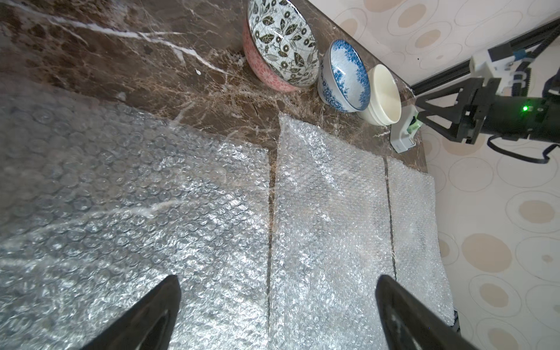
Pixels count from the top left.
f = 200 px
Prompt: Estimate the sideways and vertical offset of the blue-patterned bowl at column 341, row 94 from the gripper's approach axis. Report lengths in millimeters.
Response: Right: 100mm and up: 56mm

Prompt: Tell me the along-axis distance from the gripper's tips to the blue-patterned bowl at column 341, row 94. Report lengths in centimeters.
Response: 25.9cm

